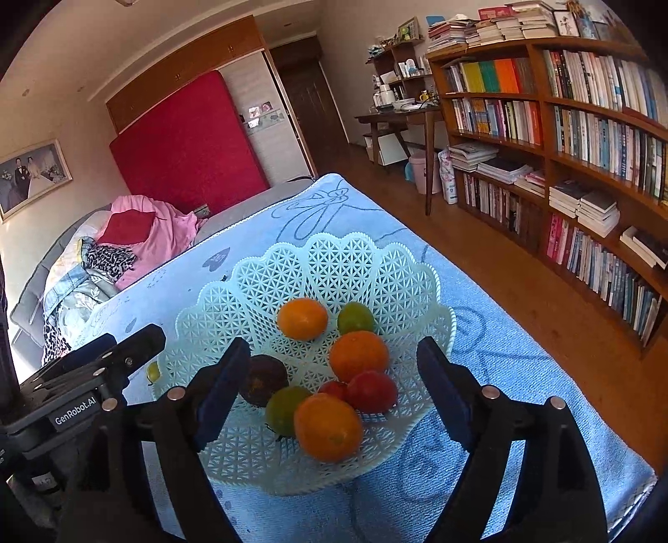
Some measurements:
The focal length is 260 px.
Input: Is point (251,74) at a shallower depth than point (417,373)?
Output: No.
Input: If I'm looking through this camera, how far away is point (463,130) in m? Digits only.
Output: 1.29
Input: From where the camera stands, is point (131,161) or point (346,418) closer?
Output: point (346,418)
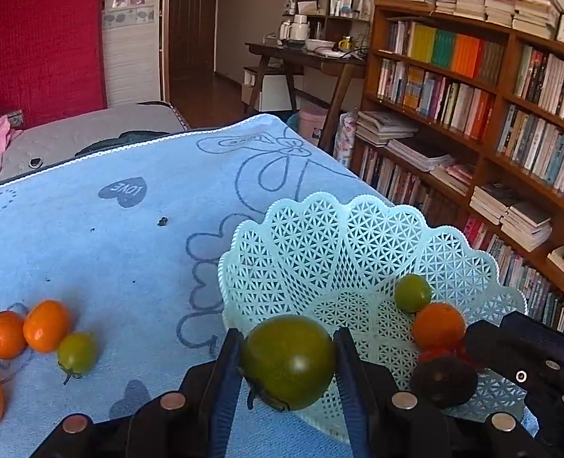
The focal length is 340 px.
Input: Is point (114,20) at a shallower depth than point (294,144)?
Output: No.
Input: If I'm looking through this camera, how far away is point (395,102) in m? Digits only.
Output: 1.58
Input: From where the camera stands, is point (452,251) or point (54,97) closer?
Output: point (452,251)
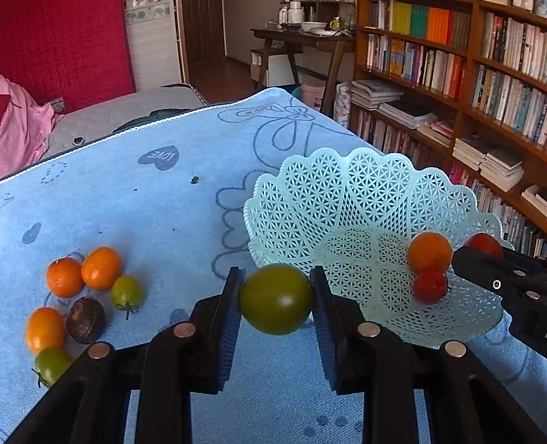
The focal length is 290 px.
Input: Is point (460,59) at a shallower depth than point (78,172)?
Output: No.
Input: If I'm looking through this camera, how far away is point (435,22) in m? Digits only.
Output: 1.01
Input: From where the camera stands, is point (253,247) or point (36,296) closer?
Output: point (253,247)
